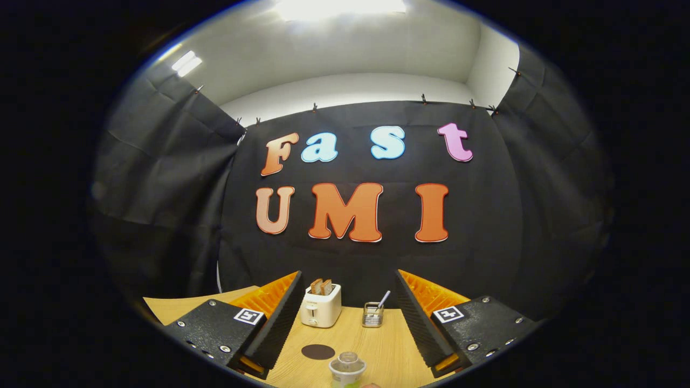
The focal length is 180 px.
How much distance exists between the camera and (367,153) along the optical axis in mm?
912

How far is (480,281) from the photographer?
58.4cm

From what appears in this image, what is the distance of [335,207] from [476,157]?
830 mm

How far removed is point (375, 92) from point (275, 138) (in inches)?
50.52

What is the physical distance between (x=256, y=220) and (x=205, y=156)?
0.765 m

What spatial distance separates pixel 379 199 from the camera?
2.672 ft

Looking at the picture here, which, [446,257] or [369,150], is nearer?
[446,257]

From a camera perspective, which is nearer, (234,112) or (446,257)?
(446,257)

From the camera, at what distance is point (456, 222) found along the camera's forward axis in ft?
2.302

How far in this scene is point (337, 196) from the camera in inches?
34.14

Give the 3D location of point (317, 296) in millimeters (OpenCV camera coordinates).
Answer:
(-112, 378, 518)

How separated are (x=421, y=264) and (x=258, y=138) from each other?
1.542 m

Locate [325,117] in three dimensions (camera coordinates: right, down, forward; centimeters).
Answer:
(-17.4, -68.5, 112.4)

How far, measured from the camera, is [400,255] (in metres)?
0.725

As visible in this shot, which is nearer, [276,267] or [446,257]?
[446,257]

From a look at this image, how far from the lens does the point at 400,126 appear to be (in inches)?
36.52

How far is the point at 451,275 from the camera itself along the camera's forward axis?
63.8 cm
